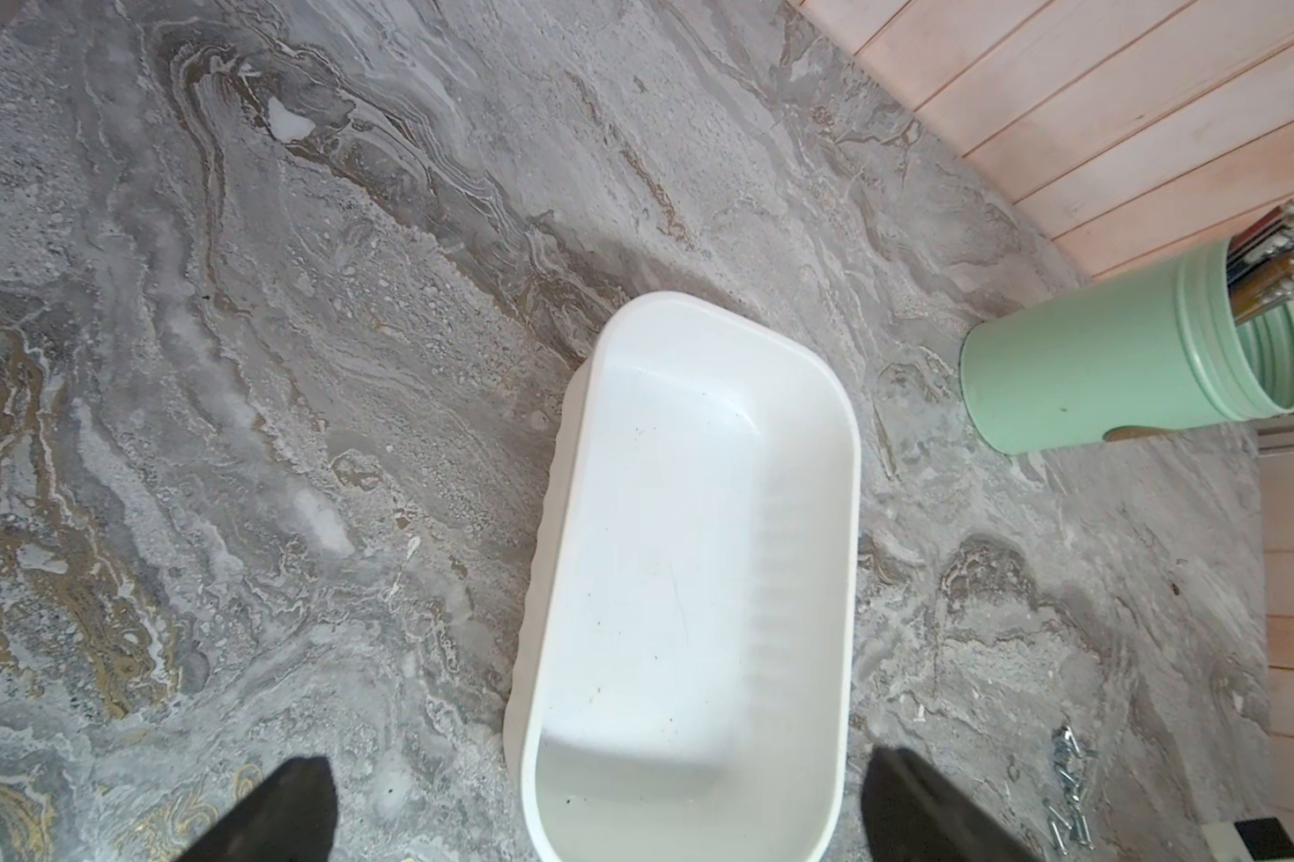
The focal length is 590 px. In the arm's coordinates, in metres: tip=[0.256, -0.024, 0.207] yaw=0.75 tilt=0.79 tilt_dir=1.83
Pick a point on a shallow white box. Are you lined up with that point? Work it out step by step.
Shallow white box: at (675, 735)
Going straight down, the gripper lands at: (413, 645)
Error right in the picture ≈ 0.135 m
Error up in the picture ≈ -0.049 m
Picture right, in the arm's axes = (cos(yaw), sin(yaw)) = (cos(0.75), sin(0.75)) = (0.732, 0.682)
Picture up, in the arm's axes = (-sin(yaw), cos(yaw)) = (-0.682, 0.732)
Move = error right * picture right + error up * picture up = 0.135 * (0.732, 0.682) + (-0.049) * (-0.682, 0.732) = (0.132, 0.056) m
New position = tip + move = (0.256, -0.024) + (0.132, 0.056) = (0.388, 0.032) m
Distance to move = sqrt(0.132^2 + 0.056^2) = 0.143 m
Lined up (within 0.02 m)? 0.143 >= 0.02, so no
